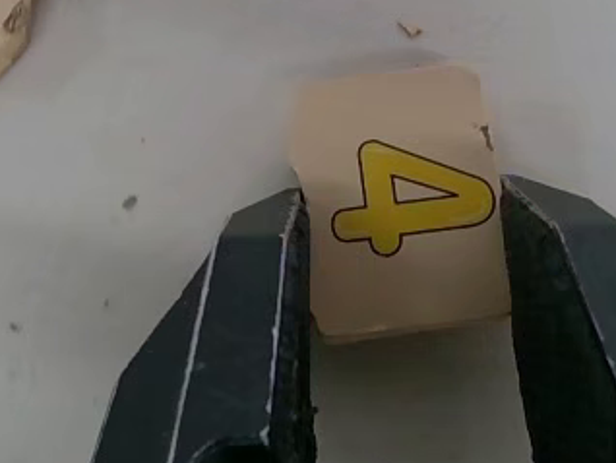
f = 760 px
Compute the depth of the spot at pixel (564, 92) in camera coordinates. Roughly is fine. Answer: Its depth is about 11 centimeters.
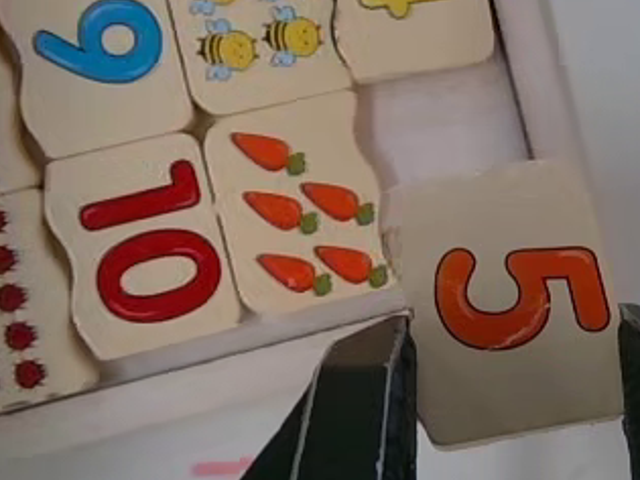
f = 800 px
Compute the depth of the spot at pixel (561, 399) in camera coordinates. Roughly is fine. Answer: Its depth is about 9 centimeters.
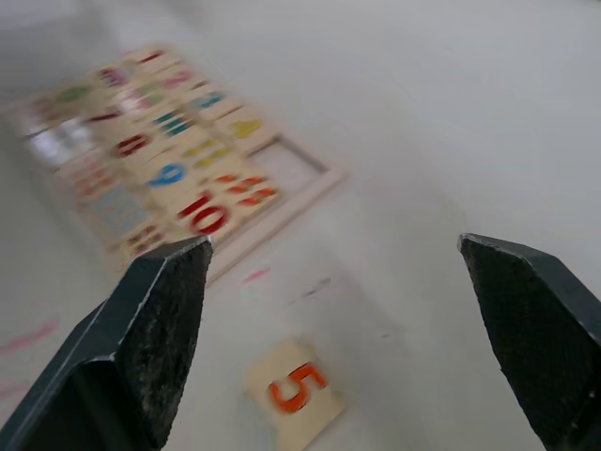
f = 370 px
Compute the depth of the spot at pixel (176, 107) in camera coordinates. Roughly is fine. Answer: Its depth is about 24 centimeters.
